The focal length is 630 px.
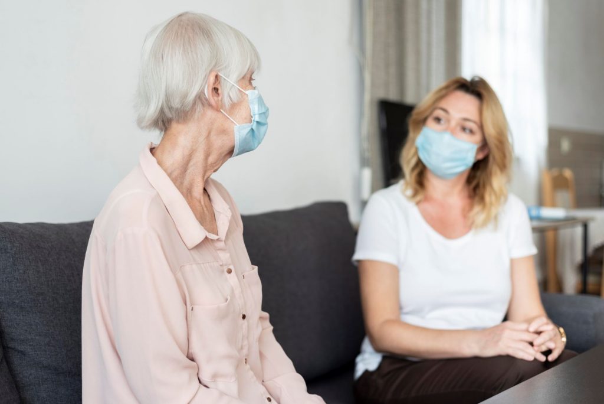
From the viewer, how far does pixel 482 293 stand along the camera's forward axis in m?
1.77

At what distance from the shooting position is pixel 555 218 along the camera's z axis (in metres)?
3.23

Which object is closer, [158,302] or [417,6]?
[158,302]

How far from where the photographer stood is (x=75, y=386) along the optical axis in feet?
4.07

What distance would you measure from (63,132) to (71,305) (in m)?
0.54

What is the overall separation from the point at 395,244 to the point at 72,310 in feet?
2.85

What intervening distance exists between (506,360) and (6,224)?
1186 millimetres

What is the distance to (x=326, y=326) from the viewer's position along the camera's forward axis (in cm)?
186

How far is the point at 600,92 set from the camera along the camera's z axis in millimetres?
5434

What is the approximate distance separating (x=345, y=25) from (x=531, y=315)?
145cm

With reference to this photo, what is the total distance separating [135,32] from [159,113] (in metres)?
0.79

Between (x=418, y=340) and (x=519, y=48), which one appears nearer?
(x=418, y=340)

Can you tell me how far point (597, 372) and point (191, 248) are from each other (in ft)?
2.51

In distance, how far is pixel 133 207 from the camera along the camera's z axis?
1.02m

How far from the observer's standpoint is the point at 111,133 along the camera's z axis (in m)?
1.73

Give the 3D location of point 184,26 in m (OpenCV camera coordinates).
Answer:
(-0.21, -0.31, 1.10)

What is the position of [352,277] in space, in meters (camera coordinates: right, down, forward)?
(0.16, 0.24, 2.02)

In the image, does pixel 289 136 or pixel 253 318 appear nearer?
pixel 253 318

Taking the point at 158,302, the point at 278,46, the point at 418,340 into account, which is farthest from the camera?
the point at 278,46

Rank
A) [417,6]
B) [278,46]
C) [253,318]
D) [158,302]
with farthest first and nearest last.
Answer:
[417,6] > [278,46] > [253,318] > [158,302]

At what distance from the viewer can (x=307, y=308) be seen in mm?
1815

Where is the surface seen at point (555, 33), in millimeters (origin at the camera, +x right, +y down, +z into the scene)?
(1911, -1266, 4746)

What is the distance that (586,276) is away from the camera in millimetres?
3555
